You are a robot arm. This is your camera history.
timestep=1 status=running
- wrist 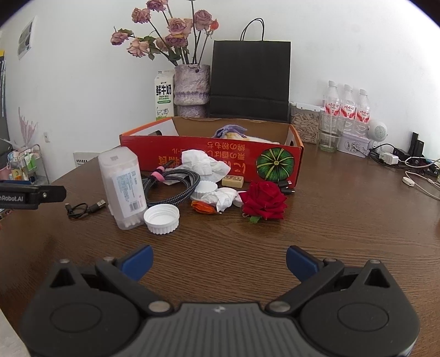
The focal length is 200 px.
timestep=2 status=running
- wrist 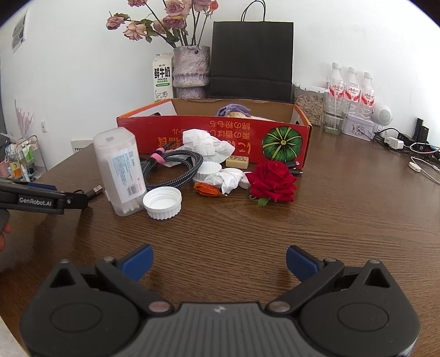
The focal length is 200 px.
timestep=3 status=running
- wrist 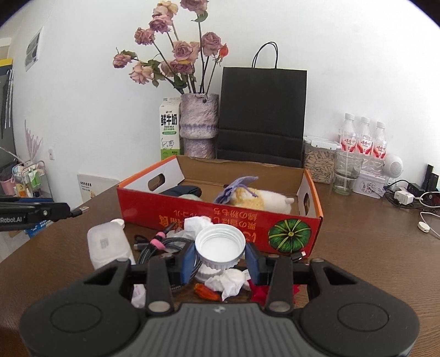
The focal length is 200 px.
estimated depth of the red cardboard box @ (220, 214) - 28 cm
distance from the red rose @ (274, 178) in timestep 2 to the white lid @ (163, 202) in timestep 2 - 12 cm
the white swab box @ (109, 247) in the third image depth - 17 cm
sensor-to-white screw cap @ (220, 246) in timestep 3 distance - 14 cm
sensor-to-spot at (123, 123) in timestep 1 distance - 88 cm
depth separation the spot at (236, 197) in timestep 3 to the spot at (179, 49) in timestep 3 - 10 cm
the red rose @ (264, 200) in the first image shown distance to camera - 24 cm
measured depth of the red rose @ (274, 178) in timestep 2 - 21 cm
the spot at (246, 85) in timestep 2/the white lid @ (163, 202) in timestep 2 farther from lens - the spot at (246, 85) in timestep 2
